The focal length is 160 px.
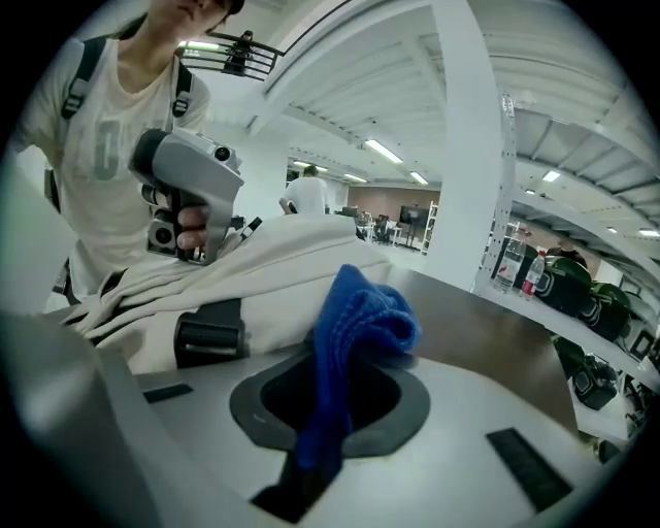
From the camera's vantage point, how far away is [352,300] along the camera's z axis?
90 mm

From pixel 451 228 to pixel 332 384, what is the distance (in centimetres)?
65.4

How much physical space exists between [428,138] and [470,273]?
337.0 cm

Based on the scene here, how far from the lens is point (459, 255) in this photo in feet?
1.66

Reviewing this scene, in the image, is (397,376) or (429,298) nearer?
(397,376)

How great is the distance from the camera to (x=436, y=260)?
22.56 inches

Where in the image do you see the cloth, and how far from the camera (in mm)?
[356,319], 85 mm

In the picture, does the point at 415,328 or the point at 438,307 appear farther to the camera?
the point at 438,307

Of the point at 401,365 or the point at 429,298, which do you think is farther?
the point at 429,298

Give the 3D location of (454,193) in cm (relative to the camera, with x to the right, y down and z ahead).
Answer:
(45.0, -26.9, 46.7)

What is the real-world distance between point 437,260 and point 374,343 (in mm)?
633

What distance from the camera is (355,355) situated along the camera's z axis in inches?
3.11

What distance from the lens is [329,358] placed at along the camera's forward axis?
8.4cm

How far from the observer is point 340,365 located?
8.3cm

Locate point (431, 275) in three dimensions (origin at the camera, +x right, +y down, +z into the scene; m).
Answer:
(0.415, 0.046, 0.600)

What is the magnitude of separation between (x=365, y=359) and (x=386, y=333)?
1.9 centimetres

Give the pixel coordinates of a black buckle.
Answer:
[212, 335]

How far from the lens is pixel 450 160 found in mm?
444

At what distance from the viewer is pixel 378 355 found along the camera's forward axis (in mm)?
77
